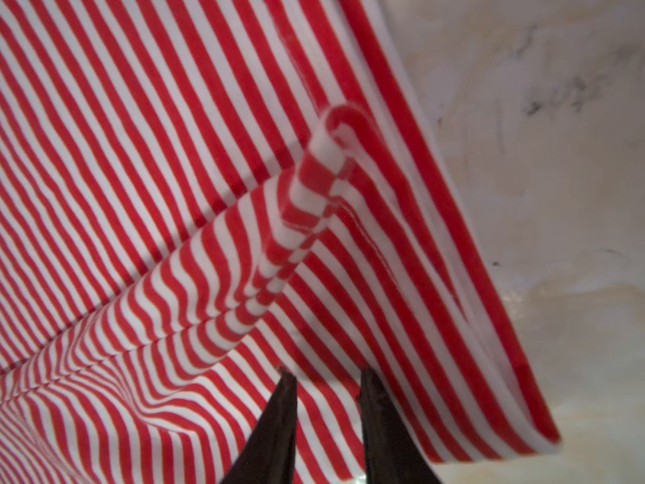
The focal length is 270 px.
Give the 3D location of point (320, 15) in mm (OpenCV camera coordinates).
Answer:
(0, -58, 72)

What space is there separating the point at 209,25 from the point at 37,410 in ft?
0.644

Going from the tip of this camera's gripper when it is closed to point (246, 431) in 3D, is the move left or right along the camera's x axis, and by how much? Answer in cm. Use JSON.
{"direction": "left", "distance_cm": 3.4}

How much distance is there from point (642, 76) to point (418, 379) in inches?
3.80

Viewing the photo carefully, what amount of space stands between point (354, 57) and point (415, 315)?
0.241 ft

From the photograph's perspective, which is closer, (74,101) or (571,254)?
(571,254)

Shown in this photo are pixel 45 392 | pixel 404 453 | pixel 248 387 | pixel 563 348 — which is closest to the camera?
pixel 404 453

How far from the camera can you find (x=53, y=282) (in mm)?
128

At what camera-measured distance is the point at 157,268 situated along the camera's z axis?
0.329 feet

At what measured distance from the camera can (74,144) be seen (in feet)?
0.344

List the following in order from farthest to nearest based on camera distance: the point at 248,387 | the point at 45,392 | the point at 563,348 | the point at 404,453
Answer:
the point at 45,392 → the point at 248,387 → the point at 563,348 → the point at 404,453

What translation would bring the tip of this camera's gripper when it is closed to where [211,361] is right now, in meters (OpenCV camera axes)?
(-0.043, -0.004, 0.010)

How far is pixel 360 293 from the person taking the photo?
0.090m

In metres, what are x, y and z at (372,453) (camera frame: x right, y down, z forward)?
(0.014, 0.056, 0.078)

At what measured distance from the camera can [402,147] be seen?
0.076 metres

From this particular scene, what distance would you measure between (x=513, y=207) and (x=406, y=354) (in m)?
0.054

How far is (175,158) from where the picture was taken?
0.096 metres

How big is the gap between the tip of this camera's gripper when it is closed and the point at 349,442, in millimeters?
30

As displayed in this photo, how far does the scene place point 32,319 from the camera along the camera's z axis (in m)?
0.138

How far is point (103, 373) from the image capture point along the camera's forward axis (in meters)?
0.129

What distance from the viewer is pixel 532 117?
0.227 feet

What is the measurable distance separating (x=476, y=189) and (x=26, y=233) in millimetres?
183

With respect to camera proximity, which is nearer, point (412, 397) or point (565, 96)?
point (565, 96)

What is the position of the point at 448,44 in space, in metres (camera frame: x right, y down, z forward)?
(0.033, -0.049, 0.069)

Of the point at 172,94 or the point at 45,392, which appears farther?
the point at 45,392

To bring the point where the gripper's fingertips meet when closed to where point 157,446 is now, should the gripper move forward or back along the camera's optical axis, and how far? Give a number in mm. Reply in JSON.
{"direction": "forward", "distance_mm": 41}

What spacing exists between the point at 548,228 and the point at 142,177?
13.4 centimetres
